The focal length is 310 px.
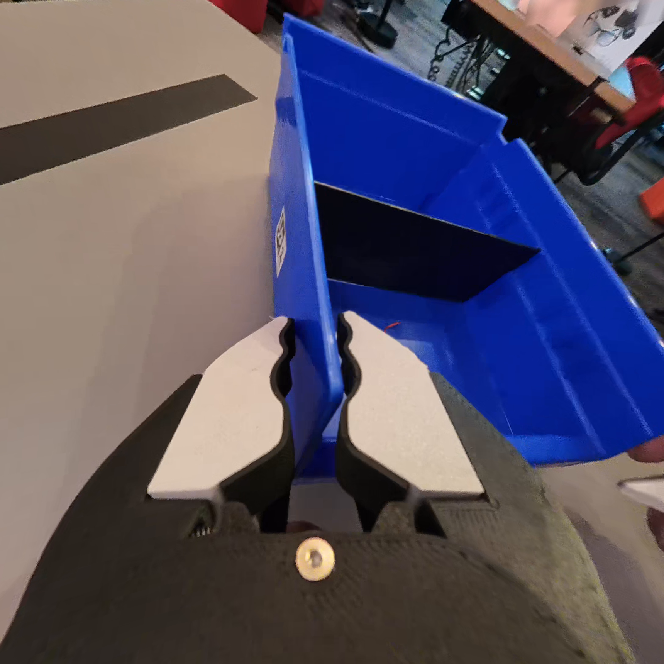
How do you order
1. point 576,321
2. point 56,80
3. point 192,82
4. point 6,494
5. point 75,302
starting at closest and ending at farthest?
point 6,494
point 75,302
point 576,321
point 56,80
point 192,82

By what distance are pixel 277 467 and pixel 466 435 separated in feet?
0.15

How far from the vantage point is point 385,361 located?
9.9cm

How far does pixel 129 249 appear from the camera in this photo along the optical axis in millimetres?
210

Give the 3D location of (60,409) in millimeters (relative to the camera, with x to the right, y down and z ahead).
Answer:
(-141, 40, 152)

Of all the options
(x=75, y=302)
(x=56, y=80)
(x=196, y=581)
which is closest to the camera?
(x=196, y=581)

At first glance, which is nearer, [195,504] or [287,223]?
[195,504]

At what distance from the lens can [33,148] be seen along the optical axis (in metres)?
0.22

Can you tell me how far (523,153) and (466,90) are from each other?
349.5cm

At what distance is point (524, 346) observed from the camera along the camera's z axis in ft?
0.80

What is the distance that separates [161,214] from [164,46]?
9.73 inches

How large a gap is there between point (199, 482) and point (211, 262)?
198 mm

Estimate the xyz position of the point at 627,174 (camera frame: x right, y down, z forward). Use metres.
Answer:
(3.360, -1.785, 3.806)

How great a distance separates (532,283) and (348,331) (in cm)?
20.5

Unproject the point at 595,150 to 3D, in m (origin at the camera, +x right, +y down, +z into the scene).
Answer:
(1.350, -0.929, 1.714)

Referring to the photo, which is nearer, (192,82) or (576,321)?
(576,321)

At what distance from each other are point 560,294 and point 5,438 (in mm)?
341

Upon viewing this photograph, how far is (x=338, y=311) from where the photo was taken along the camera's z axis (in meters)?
0.24

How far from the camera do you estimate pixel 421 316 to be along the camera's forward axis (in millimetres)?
273

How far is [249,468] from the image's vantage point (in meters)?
0.06

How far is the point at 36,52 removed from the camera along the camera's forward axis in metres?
0.27

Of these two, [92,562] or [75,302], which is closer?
[92,562]

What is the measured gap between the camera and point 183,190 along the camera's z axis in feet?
0.83
